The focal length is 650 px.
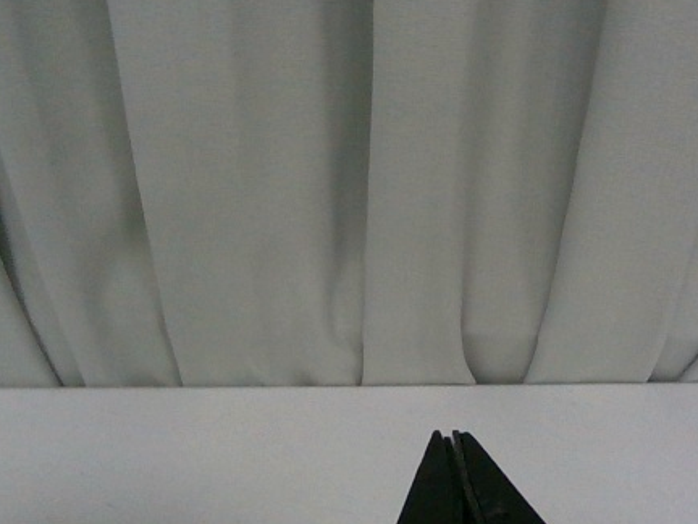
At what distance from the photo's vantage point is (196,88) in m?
0.353

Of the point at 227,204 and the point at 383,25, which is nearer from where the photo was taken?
the point at 383,25

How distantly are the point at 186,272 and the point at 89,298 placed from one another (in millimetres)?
81

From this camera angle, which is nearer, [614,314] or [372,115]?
[372,115]

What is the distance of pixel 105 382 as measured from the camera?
0.506 meters

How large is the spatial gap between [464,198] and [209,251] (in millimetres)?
164

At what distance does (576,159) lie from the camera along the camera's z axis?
385mm

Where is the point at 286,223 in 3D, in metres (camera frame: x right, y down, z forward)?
(-0.039, -0.024, 0.411)

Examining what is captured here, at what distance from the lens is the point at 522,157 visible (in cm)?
38.4

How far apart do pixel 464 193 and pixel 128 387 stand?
309mm

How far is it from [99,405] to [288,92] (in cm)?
29.2

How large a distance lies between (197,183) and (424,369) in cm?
21.6

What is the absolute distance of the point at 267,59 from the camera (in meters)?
0.353

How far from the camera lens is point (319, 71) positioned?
36.0 cm

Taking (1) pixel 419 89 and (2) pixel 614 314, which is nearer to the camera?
(1) pixel 419 89

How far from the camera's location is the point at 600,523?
0.380m

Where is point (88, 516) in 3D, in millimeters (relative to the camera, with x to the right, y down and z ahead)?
(-168, 164, 408)

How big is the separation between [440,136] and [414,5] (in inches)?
2.81

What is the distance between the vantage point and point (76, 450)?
45.8 cm

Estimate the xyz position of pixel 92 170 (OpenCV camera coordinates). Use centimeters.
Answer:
(-15.5, -5.5, 40.0)

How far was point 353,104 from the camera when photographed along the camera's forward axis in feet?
1.224
